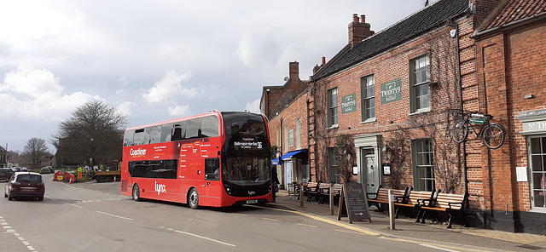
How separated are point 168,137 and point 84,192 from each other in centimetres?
1440

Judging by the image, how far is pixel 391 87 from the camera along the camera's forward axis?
1542 cm

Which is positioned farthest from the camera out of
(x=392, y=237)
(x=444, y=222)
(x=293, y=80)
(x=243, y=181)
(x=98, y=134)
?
(x=98, y=134)

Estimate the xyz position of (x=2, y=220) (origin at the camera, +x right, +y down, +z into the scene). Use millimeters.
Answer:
(-8926, 3135, 13312)

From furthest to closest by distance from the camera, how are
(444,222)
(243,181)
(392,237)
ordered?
(243,181) → (444,222) → (392,237)

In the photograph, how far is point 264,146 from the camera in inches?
654

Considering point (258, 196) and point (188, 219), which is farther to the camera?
point (258, 196)

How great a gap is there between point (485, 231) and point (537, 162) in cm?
222

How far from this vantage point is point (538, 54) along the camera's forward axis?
10.2 m

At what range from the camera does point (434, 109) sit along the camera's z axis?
1325 centimetres

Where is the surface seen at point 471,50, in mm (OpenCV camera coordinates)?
(5781, -2200, 11773)

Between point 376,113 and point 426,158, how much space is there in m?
3.03

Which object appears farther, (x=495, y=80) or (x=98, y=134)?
(x=98, y=134)

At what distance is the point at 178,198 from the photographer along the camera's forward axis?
17953 millimetres

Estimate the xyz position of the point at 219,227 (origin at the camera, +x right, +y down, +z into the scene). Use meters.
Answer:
(-1.51, 2.89, 11.47)

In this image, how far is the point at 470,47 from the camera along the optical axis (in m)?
11.8

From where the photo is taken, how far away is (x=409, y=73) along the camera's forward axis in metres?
14.5

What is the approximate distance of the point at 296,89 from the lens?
4484cm

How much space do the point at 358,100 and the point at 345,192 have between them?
5944 mm

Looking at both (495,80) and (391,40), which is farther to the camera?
(391,40)

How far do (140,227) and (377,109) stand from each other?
9917mm

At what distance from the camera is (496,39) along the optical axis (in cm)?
1103

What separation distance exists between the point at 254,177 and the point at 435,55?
8026mm
